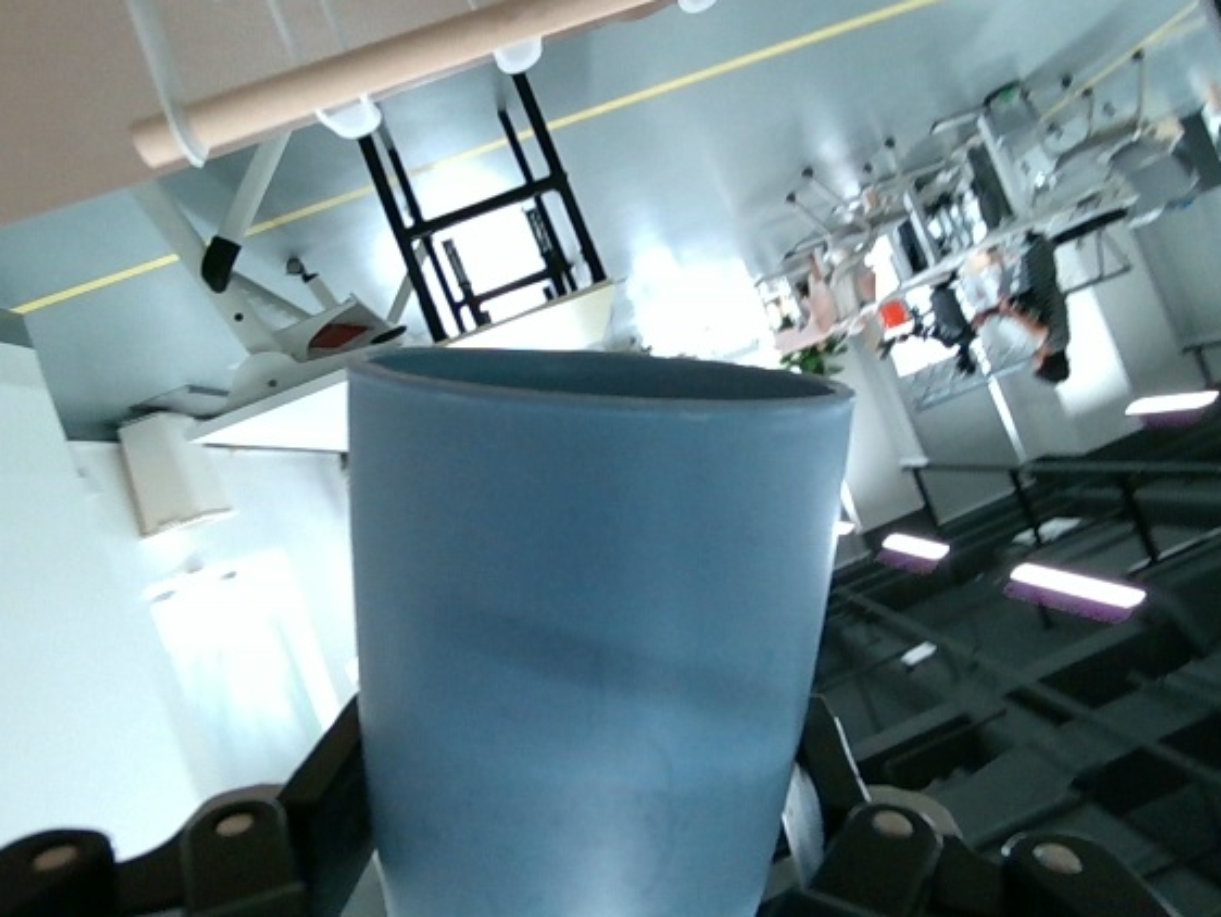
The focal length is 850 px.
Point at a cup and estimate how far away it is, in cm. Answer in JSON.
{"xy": [596, 616], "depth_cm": 10.4}
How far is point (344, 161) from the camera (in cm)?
251.8
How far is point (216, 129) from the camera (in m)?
0.26
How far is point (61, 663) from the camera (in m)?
2.25
